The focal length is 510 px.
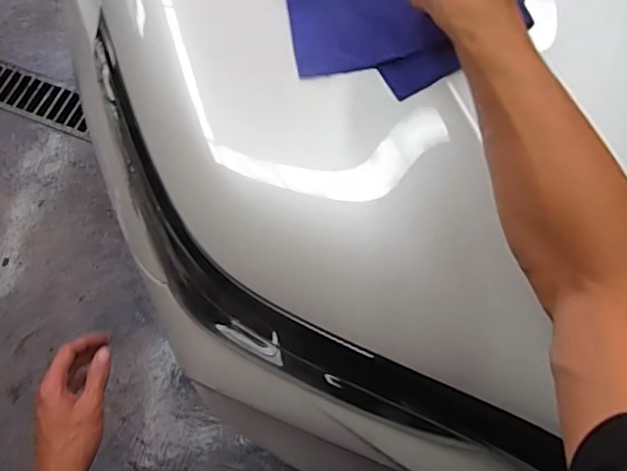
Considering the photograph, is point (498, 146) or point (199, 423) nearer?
point (498, 146)

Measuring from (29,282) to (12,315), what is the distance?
120 millimetres

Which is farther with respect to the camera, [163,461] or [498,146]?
[163,461]

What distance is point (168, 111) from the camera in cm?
59.2

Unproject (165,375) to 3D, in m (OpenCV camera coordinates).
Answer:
(-0.465, 0.431, 1.557)

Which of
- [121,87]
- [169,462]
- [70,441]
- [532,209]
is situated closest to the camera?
[532,209]

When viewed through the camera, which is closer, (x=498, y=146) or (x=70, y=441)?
(x=498, y=146)

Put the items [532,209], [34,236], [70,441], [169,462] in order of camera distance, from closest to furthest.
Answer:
[532,209] < [70,441] < [169,462] < [34,236]

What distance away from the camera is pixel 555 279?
380 millimetres

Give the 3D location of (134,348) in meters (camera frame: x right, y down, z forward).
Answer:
(-0.569, 0.356, 1.568)

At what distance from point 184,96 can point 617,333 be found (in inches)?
19.37

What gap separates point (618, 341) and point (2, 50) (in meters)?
2.429

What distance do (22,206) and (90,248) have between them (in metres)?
0.332

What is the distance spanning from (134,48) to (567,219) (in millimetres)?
494

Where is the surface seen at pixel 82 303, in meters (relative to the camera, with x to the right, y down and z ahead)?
(-0.764, 0.225, 1.595)

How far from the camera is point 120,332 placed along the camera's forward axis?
1.571 m

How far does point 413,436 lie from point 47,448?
406mm

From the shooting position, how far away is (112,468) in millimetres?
1462

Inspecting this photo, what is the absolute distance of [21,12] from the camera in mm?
2053

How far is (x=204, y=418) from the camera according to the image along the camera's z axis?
152.4 centimetres

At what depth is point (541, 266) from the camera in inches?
15.33

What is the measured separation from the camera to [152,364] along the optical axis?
5.125 feet

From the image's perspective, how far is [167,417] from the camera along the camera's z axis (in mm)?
1522
